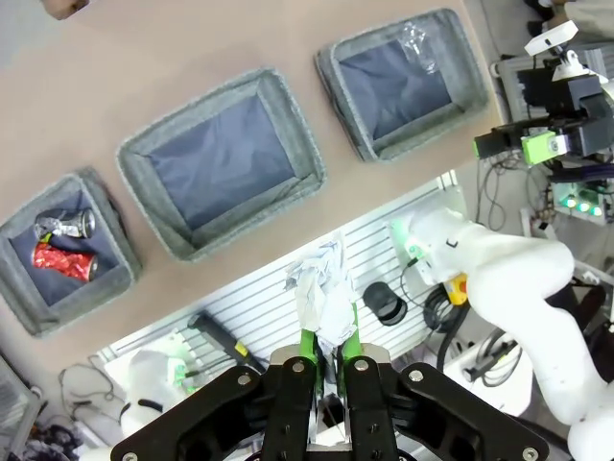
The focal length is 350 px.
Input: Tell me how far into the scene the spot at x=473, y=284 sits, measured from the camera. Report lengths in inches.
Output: 22.5 inches
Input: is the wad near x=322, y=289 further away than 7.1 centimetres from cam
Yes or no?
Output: yes
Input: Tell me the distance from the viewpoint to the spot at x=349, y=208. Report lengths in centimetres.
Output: 66.3 centimetres
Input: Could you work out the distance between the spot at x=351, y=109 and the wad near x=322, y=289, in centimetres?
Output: 46.4 centimetres
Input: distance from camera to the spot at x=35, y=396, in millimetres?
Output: 1379 millimetres
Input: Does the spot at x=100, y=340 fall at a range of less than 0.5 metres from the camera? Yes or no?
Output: no
